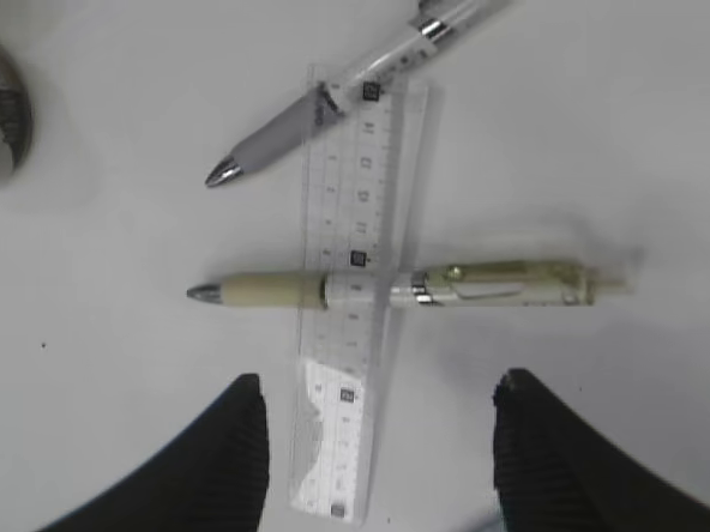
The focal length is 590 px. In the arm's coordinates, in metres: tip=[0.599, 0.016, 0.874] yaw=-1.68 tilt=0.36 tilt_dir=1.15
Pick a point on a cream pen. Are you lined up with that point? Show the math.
Cream pen: pixel (405, 288)
Where the gripper would land: (449, 276)
Gap right in the image: about -0.014 m
Gap up in the image: about -0.007 m
Image right, in the arm's axes = (cos(yaw), sin(yaw)) = (cos(-1.68), sin(-1.68)) = (-0.109, -0.994)
Image up, in the arm's axes = (-sin(yaw), cos(yaw)) = (0.994, -0.109)
Move = gap right * image right + gap up * image up = -0.014 * (-0.109, -0.994) + (-0.007) * (0.994, -0.109) = (-0.005, 0.015) m
Target = tip + move = (0.599, 0.016) + (-0.005, 0.015) = (0.594, 0.031) m
Length of the move = sqrt((-0.005)^2 + 0.015^2) = 0.016 m
Lined up (within 0.02 m)? 0.016 < 0.02, so yes
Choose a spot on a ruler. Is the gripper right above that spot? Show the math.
Ruler: pixel (352, 361)
Where the gripper would land: (449, 276)
Gap right in the image: about -0.033 m
Gap up in the image: about -0.036 m
Image right, in the arm's axes = (cos(yaw), sin(yaw)) = (cos(-1.68), sin(-1.68)) = (-0.109, -0.994)
Image up, in the arm's axes = (-sin(yaw), cos(yaw)) = (0.994, -0.109)
Move = gap right * image right + gap up * image up = -0.033 * (-0.109, -0.994) + (-0.036) * (0.994, -0.109) = (-0.032, 0.037) m
Target = tip + move = (0.599, 0.016) + (-0.032, 0.037) = (0.567, 0.053) m
Length of the move = sqrt((-0.032)^2 + 0.037^2) = 0.049 m
Lined up (within 0.02 m)? 0.049 >= 0.02, so no
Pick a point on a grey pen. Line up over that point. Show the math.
Grey pen: pixel (344, 97)
Where the gripper would land: (449, 276)
Gap right in the image: about -0.038 m
Gap up in the image: about 0.054 m
Image right, in the arm's axes = (cos(yaw), sin(yaw)) = (cos(-1.68), sin(-1.68)) = (-0.109, -0.994)
Image up, in the arm's axes = (-sin(yaw), cos(yaw)) = (0.994, -0.109)
Move = gap right * image right + gap up * image up = -0.038 * (-0.109, -0.994) + 0.054 * (0.994, -0.109) = (0.058, 0.032) m
Target = tip + move = (0.599, 0.016) + (0.058, 0.032) = (0.657, 0.048) m
Length of the move = sqrt(0.058^2 + 0.032^2) = 0.066 m
Lined up to begin with (within 0.02 m)? 0.066 >= 0.02, so no
